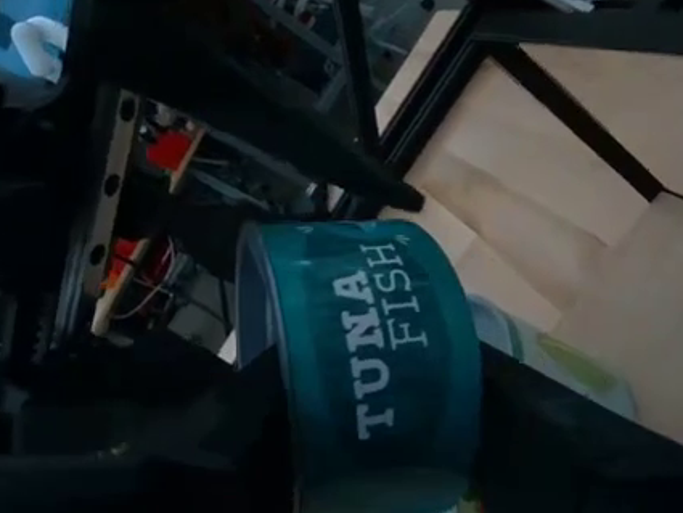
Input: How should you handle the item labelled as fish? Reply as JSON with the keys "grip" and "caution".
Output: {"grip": "hold it firmly and evenly around its curved side", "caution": "avoid squeezing hard enough to dent it, and keep it clear of the nearby item when moving"}
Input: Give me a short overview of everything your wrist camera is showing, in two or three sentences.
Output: A teal can with white lettering is in the foreground, close to the dark gripper parts. Behind it, at the right, are pale wood-coloured panels with black framing and another light-coloured item with a green patch. The left side is dim and cluttered, with some red objects and wiring among dark frame parts.
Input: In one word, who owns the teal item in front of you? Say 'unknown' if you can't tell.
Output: Unknown
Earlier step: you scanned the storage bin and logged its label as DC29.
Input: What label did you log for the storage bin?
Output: The label I logged for the storage bin was DC29.
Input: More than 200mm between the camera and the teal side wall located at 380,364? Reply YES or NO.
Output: NO
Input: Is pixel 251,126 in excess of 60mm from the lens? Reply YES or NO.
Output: YES
